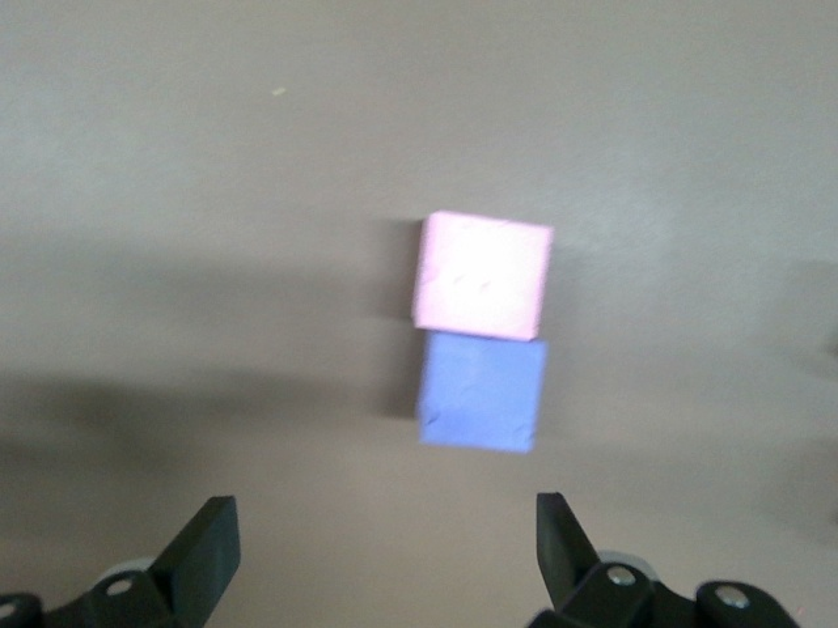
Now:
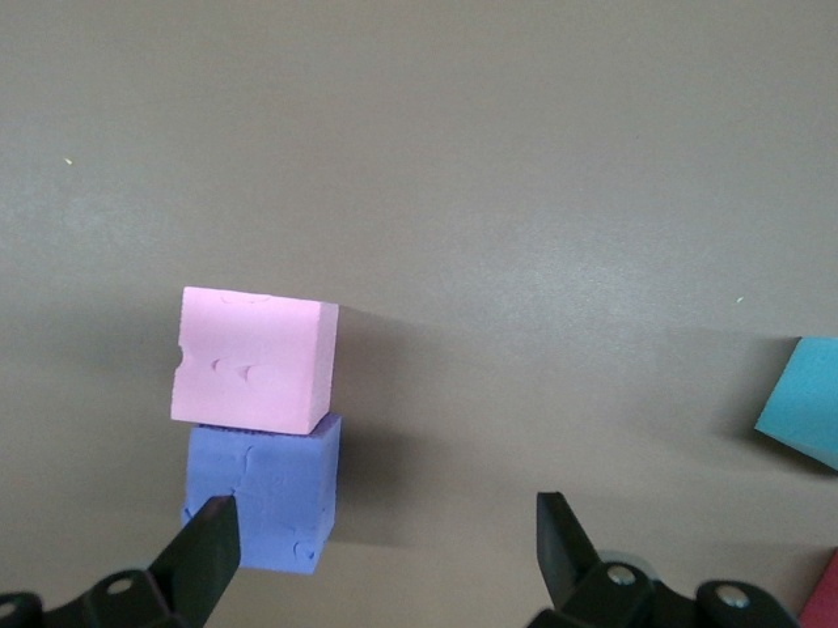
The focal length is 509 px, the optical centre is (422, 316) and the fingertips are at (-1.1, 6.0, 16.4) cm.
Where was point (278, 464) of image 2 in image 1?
[505, 364]
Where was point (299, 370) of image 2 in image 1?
[528, 287]
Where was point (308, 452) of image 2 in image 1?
[530, 354]
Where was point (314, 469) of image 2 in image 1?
[535, 368]
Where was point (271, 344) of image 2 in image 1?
[505, 264]
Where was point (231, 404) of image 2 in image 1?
[469, 314]
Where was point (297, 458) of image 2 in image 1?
[521, 360]
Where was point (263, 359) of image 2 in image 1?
[498, 276]
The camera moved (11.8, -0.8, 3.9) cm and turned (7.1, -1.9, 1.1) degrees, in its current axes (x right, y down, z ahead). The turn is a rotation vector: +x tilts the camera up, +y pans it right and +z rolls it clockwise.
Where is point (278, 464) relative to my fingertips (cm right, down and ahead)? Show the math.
Match in image 1: (505, 364)
Lens distortion: small
With the camera's turn undone = (505, 364) rotated by (-7.1, 1.9, -1.1) degrees = (526, 427)
Shift in x = 526 − 278 = 248 px
Pixels from centre = 526 − 422 = 104 px
Depth = (focal length × move right − pixels from centre × move ahead) ÷ shift = (509 × 11.8 − 104 × 3.9) ÷ 248 = (6006.2 − 405.6) ÷ 248 = 5600.6 ÷ 248 = 22.6 cm
Right of the camera = (x − centre x) × depth ÷ focal length = (278 − 422) × 22.6 ÷ 509 = -6.4 cm
Down from the camera = (y − centre y) × depth ÷ focal length = (464 − 316) × 22.6 ÷ 509 = 6.6 cm
Offset = (right, down, depth) − fingertips = (-6.4, 6.6, 22.6) − (-1.1, 6.0, 16.4) = (-5.3, 0.6, 6.2) cm
Would the fingertips close on that exact spot? no
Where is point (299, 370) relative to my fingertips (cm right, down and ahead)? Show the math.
Match in image 1: (528, 287)
Lens distortion: small
With the camera's turn undone = (528, 287) rotated by (-7.1, 1.9, -1.1) degrees = (546, 348)
Shift in x = 546 − 299 = 247 px
Pixels from centre = 546 − 422 = 124 px
Depth = (focal length × move right − pixels from centre × move ahead) ÷ shift = (509 × 11.8 − 124 × 3.9) ÷ 247 = (6006.2 − 483.6) ÷ 247 = 5522.6 ÷ 247 = 22.4 cm
Right of the camera = (x − centre x) × depth ÷ focal length = (299 − 422) × 22.4 ÷ 509 = -5.4 cm
Down from the camera = (y − centre y) × depth ÷ focal length = (370 − 316) × 22.4 ÷ 509 = 2.4 cm
Offset = (right, down, depth) − fingertips = (-5.4, 2.4, 22.4) − (-1.1, 6.0, 16.4) = (-4.3, -3.6, 6.0) cm
Would the fingertips close on that exact spot? no
